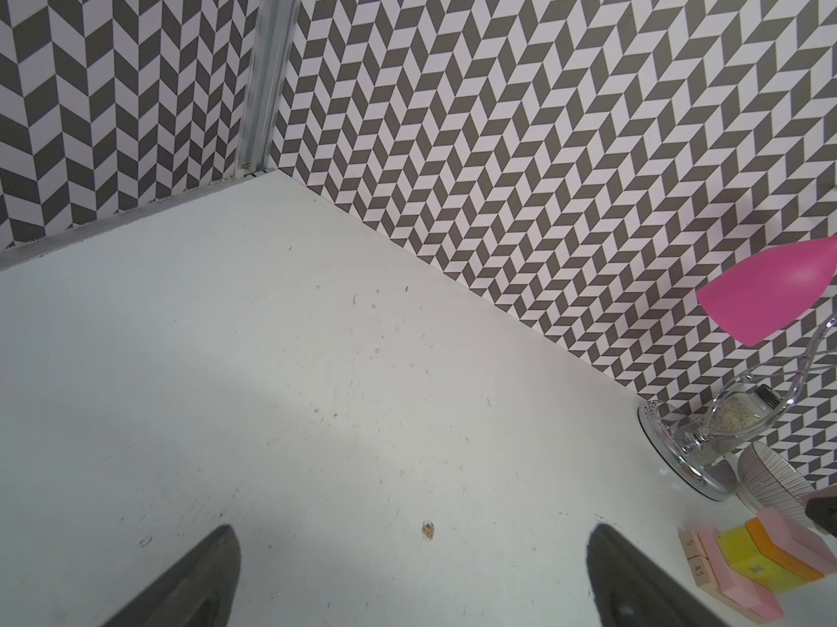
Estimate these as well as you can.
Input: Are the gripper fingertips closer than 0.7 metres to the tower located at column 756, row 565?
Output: yes
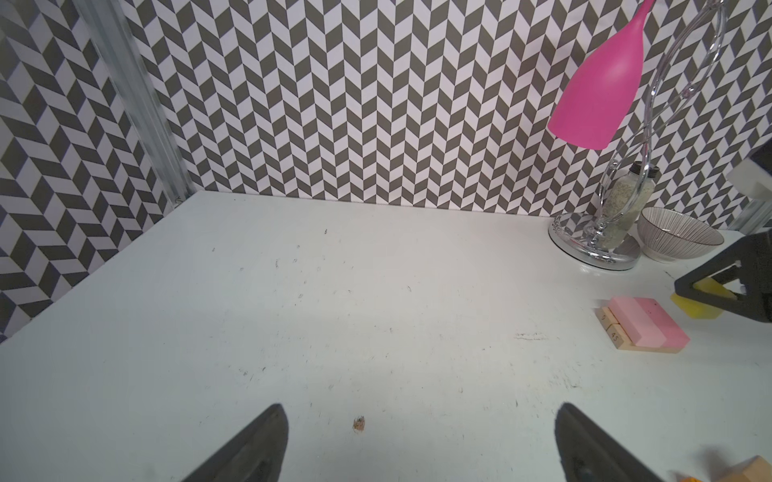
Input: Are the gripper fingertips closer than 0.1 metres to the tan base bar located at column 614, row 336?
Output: no
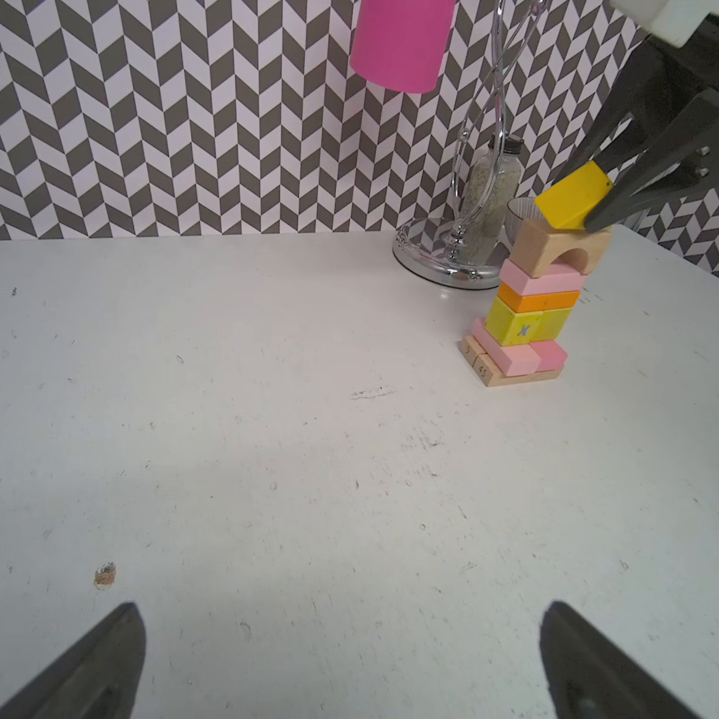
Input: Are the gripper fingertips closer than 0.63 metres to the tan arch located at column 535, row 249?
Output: yes
